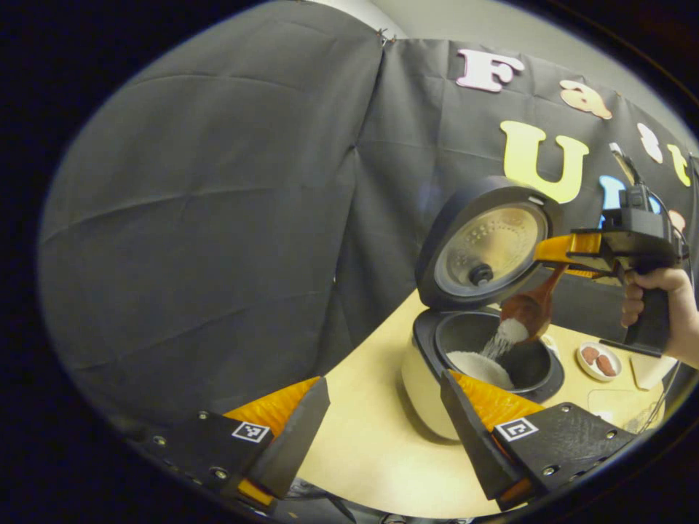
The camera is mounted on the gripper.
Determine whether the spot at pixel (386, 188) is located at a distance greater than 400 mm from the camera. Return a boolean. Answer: true
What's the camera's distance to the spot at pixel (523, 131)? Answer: 524 mm
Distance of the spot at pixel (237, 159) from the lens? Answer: 494 mm
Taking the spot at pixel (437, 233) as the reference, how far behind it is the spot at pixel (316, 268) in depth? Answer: 548 mm
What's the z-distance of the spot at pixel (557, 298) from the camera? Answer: 577 mm
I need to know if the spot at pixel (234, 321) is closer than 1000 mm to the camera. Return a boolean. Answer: true
